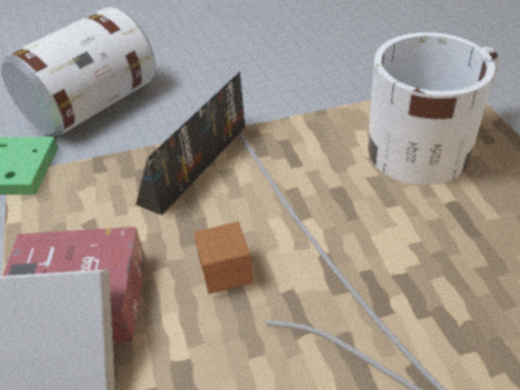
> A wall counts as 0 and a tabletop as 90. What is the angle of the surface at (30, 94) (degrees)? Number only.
0
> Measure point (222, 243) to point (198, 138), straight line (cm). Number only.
10.8
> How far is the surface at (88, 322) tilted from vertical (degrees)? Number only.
48
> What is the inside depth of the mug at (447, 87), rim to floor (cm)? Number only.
7.6
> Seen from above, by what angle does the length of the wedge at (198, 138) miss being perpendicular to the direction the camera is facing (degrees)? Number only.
60
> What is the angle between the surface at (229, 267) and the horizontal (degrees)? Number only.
90
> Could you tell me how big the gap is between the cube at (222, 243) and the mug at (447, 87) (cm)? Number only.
13.3
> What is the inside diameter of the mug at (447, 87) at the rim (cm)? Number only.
7.6
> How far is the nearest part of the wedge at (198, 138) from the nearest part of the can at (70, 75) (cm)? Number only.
8.0
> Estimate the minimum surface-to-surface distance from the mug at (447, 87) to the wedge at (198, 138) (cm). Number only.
10.7
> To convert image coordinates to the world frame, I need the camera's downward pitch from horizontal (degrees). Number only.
44
